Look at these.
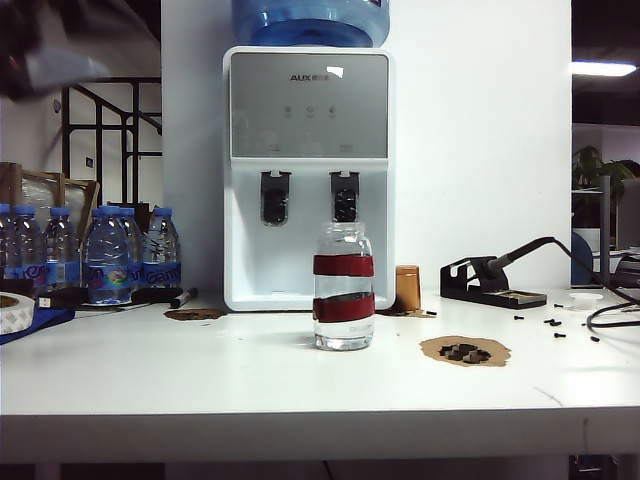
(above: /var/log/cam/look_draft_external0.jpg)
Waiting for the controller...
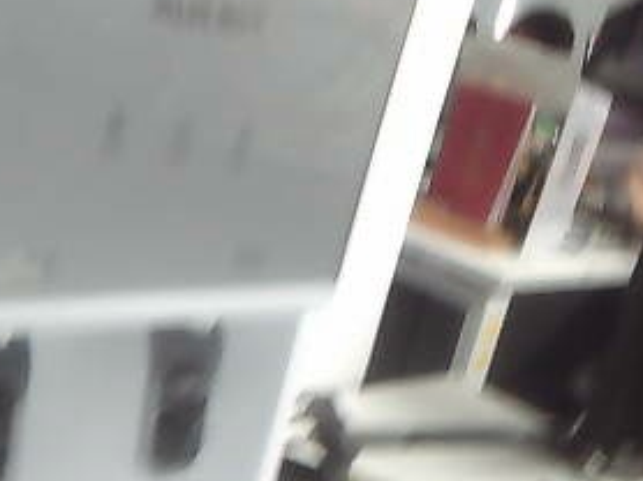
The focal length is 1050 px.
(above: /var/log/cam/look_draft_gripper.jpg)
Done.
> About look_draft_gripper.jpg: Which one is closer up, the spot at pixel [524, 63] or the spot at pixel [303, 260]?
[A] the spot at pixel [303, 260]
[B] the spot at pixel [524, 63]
[A]
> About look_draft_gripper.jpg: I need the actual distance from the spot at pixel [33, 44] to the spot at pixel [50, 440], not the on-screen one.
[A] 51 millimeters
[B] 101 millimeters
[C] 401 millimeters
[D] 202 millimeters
[D]
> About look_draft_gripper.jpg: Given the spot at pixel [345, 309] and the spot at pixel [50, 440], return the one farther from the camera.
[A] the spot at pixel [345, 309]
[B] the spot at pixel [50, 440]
[A]
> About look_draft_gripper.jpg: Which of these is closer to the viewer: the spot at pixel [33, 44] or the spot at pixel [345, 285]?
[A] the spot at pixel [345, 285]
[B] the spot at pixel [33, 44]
[B]
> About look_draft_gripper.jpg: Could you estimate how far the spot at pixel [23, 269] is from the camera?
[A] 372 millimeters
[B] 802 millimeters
[A]
